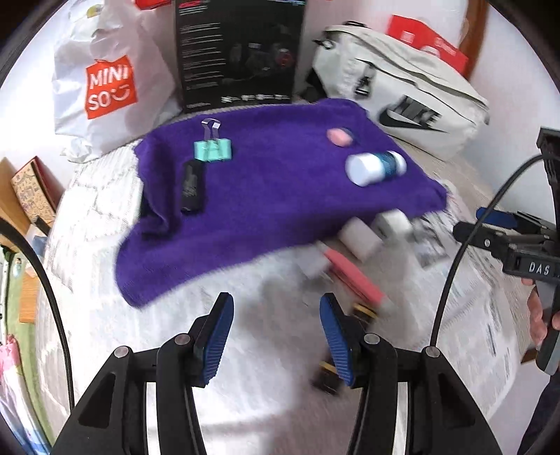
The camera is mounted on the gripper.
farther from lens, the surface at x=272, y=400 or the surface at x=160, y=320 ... surface at x=160, y=320
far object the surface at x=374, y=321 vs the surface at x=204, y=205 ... surface at x=204, y=205
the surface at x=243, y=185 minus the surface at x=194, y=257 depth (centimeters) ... 7.0
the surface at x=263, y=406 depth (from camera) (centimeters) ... 12.4
